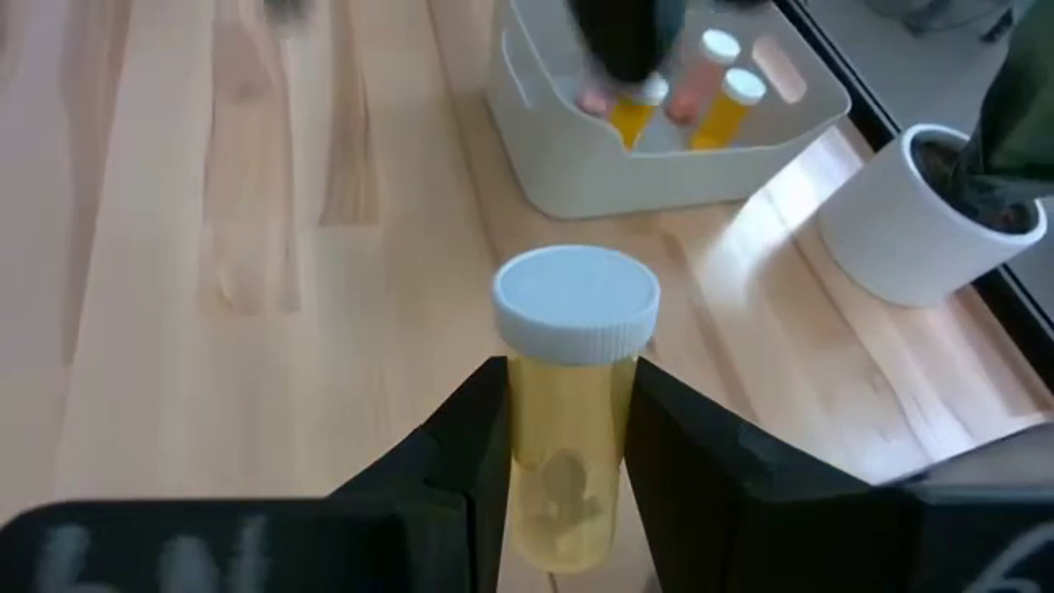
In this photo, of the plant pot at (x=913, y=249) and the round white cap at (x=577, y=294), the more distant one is the plant pot.
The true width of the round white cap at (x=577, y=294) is 2.3 cm.
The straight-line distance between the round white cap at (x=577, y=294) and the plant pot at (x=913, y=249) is 32.9 cm.
